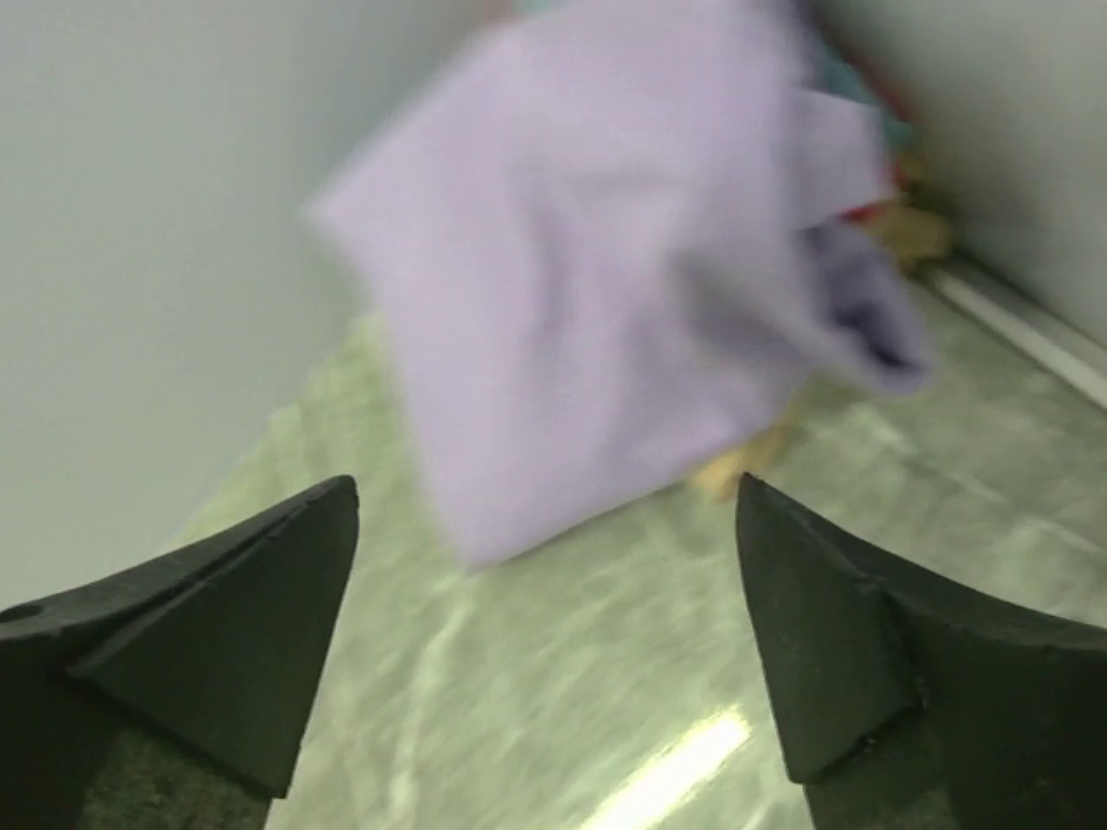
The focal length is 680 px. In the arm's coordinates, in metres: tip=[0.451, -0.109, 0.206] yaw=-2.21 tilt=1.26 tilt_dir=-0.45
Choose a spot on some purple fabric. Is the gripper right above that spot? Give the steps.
Purple fabric: pixel (670, 151)
Where the gripper would land: (775, 575)
Offset right in the image ≈ 0.022 m, after correcting for the viewing angle (in raw pixels, the point is left of the landing spot)
Offset up in the image ≈ 0.105 m
Image right, in the arm's axes = (cos(yaw), sin(yaw)) = (cos(-2.21), sin(-2.21)) = (-0.597, -0.803)
Image up, in the arm's axes = (-sin(yaw), cos(yaw)) = (0.803, -0.597)
Move = offset right × image right + offset up × image up = 0.022 × (-0.597, -0.803) + 0.105 × (0.803, -0.597) = (0.071, -0.080) m
Target = tip + move = (0.451, -0.109) + (0.071, -0.080) = (0.522, -0.189) m
Distance to move = √(0.071² + (-0.080)²) = 0.107 m
Lined up (within 0.02 m)? 0.107 ≥ 0.02, so no
